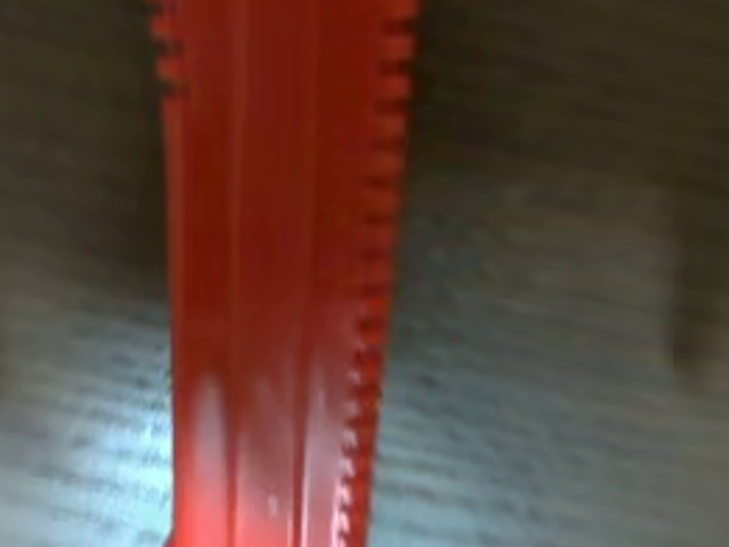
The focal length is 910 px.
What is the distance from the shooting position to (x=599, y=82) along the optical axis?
109 millimetres

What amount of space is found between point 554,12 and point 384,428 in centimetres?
5.6

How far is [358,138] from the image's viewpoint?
0.094m

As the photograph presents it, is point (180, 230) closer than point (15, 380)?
Yes

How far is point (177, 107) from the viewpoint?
0.298 ft

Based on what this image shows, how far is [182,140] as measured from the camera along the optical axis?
0.092 metres

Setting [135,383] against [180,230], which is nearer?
[180,230]

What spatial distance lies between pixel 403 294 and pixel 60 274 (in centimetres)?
4.3

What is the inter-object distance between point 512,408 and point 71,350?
5.8 cm

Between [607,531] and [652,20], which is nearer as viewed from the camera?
[652,20]

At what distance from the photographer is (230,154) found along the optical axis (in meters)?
0.092

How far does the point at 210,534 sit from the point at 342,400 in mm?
23

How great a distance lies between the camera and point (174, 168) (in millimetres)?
94

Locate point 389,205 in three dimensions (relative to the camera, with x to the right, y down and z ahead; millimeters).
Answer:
(3, -7, 98)

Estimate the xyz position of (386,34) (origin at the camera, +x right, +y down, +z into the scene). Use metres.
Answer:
(0.002, -0.024, 0.091)

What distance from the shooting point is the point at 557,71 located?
0.354ft

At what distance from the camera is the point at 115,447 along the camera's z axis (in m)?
0.120

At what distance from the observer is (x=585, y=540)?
0.128 meters

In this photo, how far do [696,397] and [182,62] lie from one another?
0.079 m

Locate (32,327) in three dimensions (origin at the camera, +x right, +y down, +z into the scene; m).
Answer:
(-0.043, 0.007, 0.115)
